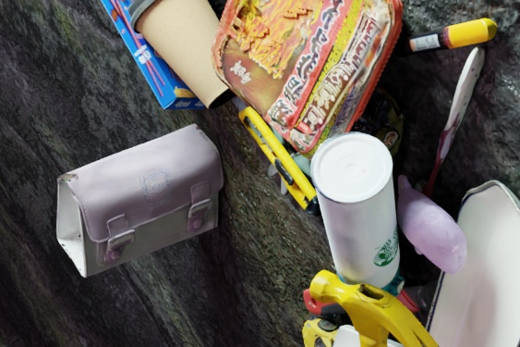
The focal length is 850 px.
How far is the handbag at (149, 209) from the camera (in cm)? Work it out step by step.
Edge pixels: (56, 232), (222, 169)
Real span parallel to the image plane ~ 22.7 cm
Apparent span = sqrt((222 - 56)**2 + (232 - 169)**2) = 178 px
Distance from the camera = focal length * real span / apparent span = 850 * 22.7 / 178 = 108.4 cm
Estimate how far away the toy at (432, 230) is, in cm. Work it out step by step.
Edge pixels: (399, 175), (459, 271)
Real span parallel to the image plane ~ 10.1 cm
Apparent span = sqrt((459 - 399)**2 + (271 - 175)**2) = 113 px
Distance from the camera = focal length * real span / apparent span = 850 * 10.1 / 113 = 76.0 cm
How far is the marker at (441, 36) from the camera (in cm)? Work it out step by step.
Edge pixels: (396, 48), (498, 28)
Real span parallel to the image plane ~ 8.6 cm
Apparent span = sqrt((498 - 396)**2 + (48 - 28)**2) = 104 px
Distance from the camera = focal length * real span / apparent span = 850 * 8.6 / 104 = 70.3 cm
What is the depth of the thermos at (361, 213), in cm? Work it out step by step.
Edge pixels: (349, 132), (360, 283)
Real span parallel to the image plane ~ 13.9 cm
Apparent span = sqrt((360 - 349)**2 + (283 - 132)**2) = 151 px
Distance from the camera = focal length * real span / apparent span = 850 * 13.9 / 151 = 78.2 cm
